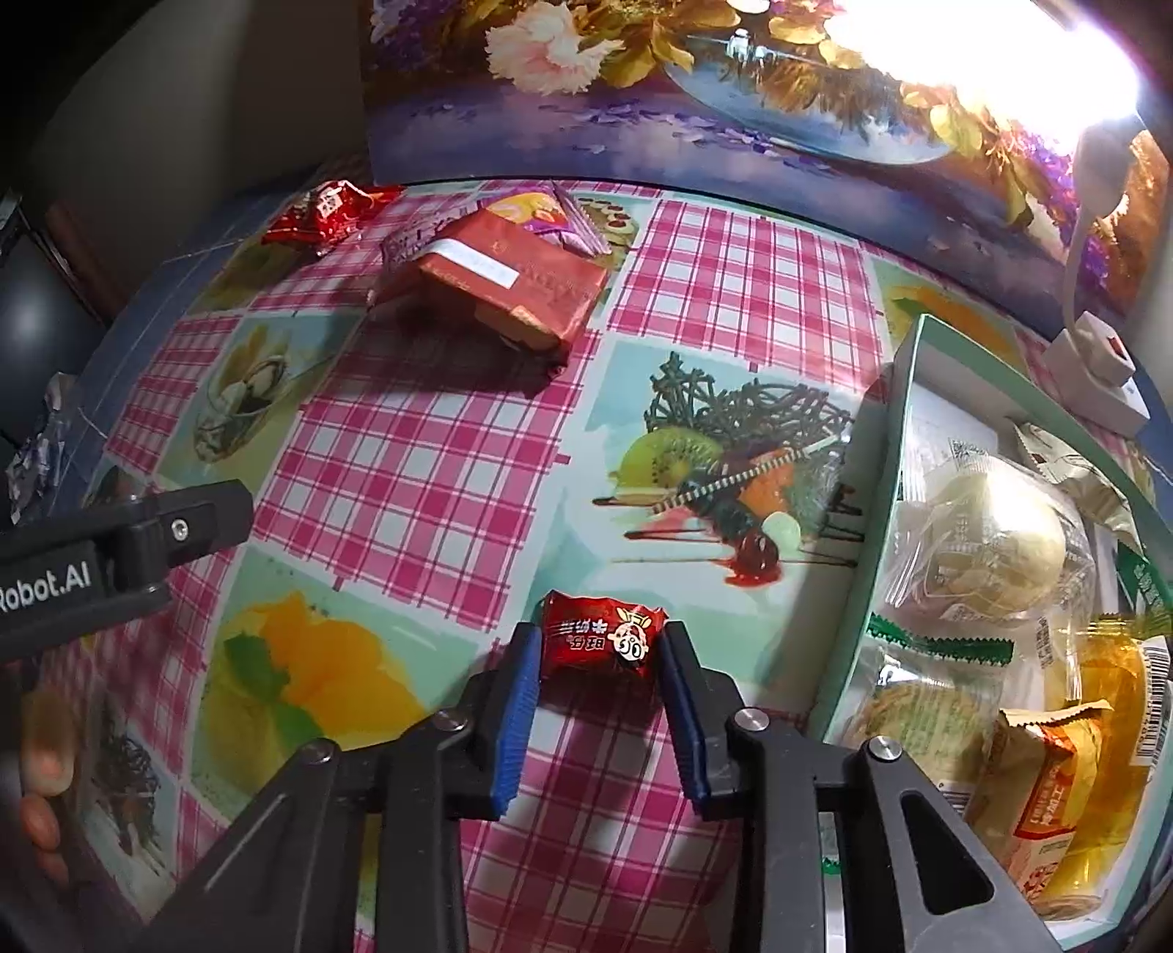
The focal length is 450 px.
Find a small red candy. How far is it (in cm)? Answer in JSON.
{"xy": [584, 633], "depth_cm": 11.4}
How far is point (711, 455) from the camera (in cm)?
15.0
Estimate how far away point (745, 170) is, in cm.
19.6
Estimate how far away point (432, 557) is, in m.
0.142
